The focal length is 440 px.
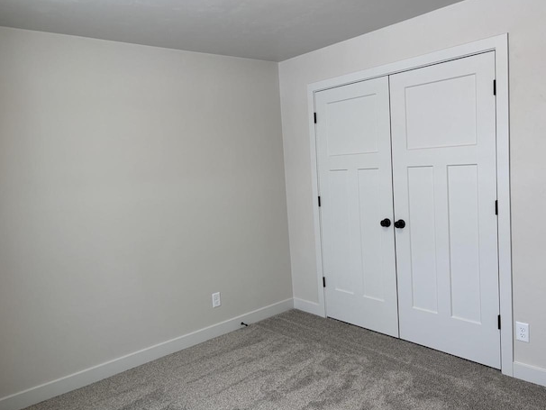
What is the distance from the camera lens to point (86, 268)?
301 centimetres

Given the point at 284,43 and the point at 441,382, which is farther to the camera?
the point at 284,43

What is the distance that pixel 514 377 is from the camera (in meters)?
2.74

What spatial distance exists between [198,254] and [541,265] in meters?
2.43

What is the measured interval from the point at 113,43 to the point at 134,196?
110 centimetres

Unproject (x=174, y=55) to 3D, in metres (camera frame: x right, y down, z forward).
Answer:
(-0.78, -1.18, 3.42)

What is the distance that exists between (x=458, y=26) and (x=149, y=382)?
3145mm

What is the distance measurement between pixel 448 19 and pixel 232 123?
1.84m

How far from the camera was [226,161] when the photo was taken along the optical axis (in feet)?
12.3

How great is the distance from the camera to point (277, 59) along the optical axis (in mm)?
3995

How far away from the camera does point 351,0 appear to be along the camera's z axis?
2.62 m

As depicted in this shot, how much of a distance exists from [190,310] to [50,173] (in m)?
1.51

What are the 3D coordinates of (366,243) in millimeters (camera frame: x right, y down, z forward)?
(771, 320, 3599)

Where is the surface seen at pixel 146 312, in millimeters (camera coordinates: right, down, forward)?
(-964, 817, 3316)

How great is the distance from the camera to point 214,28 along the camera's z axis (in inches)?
118

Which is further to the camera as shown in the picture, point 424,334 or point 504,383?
point 424,334

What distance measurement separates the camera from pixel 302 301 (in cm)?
423

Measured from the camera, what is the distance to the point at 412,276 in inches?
130

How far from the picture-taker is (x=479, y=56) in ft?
9.04

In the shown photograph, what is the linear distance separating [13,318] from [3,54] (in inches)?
64.1

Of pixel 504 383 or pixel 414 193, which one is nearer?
pixel 504 383
